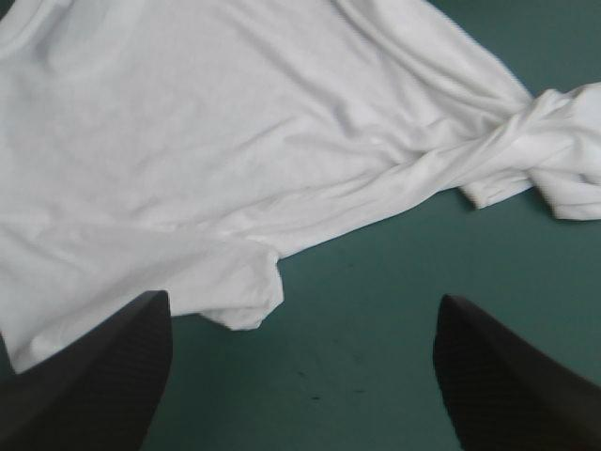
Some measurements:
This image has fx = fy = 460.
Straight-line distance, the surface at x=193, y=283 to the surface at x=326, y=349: 108 mm.
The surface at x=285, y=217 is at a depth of 353 mm.
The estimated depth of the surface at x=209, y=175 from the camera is 351 mm.
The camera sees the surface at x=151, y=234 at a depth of 334 mm.
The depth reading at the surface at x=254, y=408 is 323 mm.
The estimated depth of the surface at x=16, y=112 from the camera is 341 mm.
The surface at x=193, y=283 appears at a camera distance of 328 mm.
